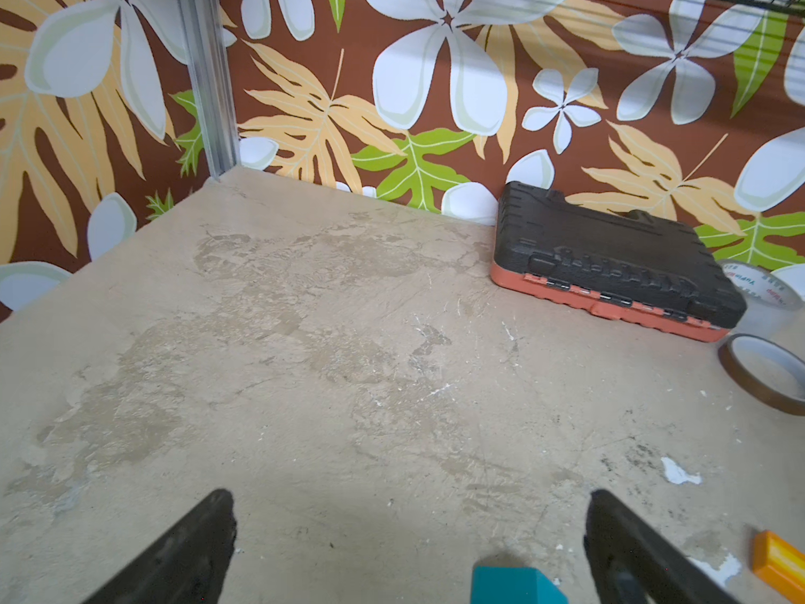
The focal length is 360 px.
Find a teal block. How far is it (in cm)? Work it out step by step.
Position in the image: (515, 599)
Opposite edges: (470, 599), (567, 599)
Size in pixels = 567 - 470 = 97 px
Real size ≈ 5.5 cm
Distance = focal length × real size / size in pixels = 360 × 5.5 / 97 = 20.4 cm
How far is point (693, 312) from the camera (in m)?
0.384
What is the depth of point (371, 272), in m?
0.416
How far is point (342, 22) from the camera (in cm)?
46.4
